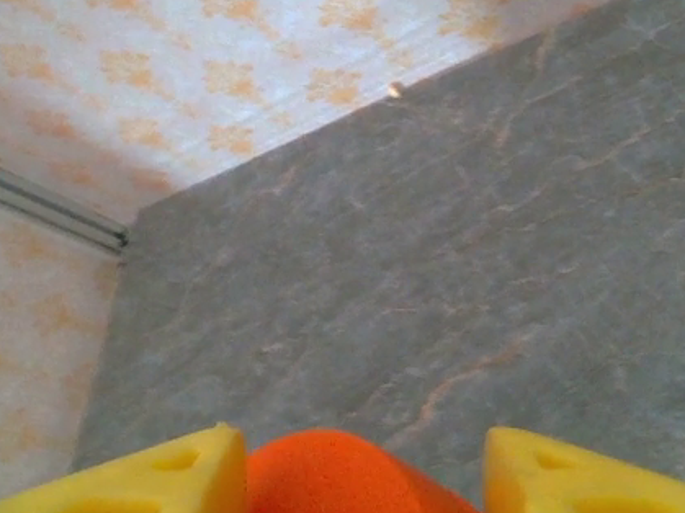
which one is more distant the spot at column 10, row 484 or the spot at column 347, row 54 The spot at column 10, row 484, it's more distant.
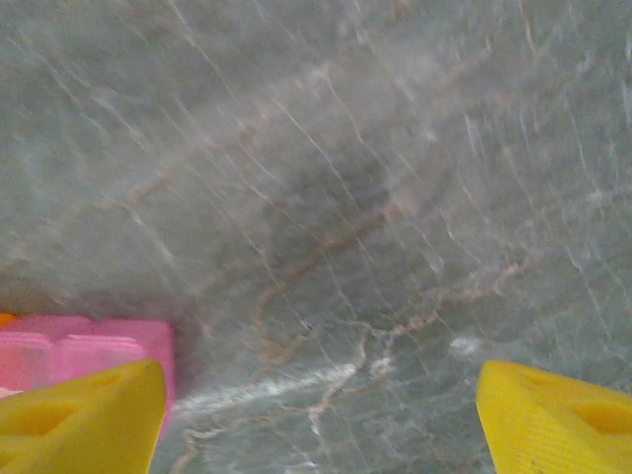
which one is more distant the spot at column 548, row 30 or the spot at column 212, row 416 The spot at column 212, row 416, it's more distant.
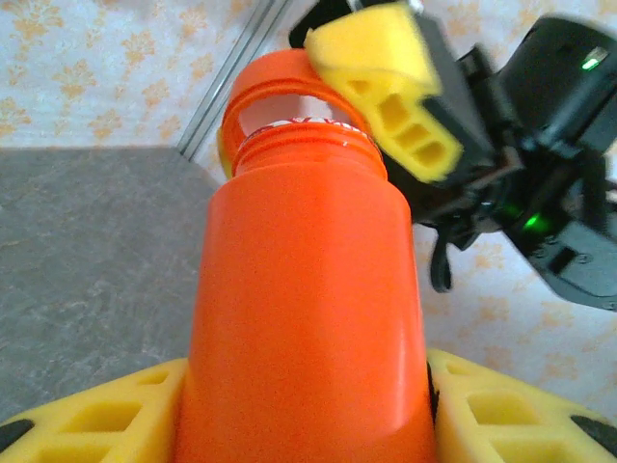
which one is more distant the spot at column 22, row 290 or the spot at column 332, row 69 The spot at column 22, row 290, it's more distant.
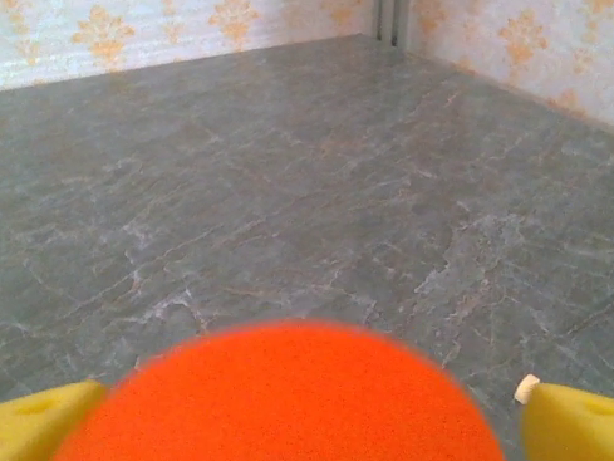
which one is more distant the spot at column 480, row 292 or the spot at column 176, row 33 The spot at column 176, row 33, it's more distant.
